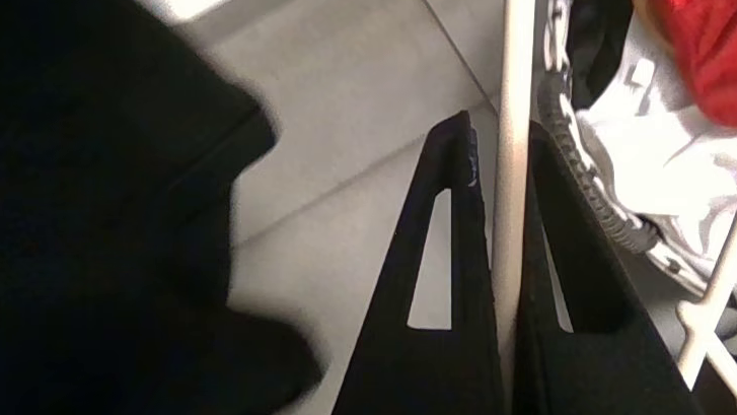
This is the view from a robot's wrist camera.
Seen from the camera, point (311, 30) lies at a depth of 80 centimetres.
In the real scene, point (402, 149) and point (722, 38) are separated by 44 centimetres, point to point.
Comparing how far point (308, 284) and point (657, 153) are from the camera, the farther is point (308, 284).
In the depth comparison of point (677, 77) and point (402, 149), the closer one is point (677, 77).
